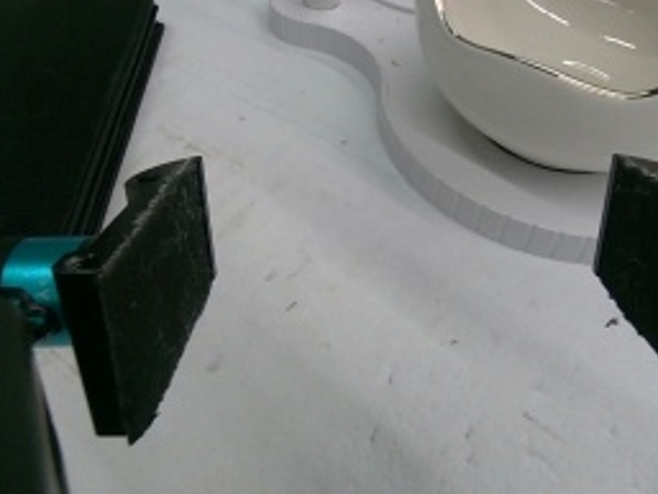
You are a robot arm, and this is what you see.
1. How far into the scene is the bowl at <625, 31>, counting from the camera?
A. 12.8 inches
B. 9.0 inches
B
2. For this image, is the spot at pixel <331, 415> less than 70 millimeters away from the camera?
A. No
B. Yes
A
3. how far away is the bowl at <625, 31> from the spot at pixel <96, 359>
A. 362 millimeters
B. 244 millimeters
B
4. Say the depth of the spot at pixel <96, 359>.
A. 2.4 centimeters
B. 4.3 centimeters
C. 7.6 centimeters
C
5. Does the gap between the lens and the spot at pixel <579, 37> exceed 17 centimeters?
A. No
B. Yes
B
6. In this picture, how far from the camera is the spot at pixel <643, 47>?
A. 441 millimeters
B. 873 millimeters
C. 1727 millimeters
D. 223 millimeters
D
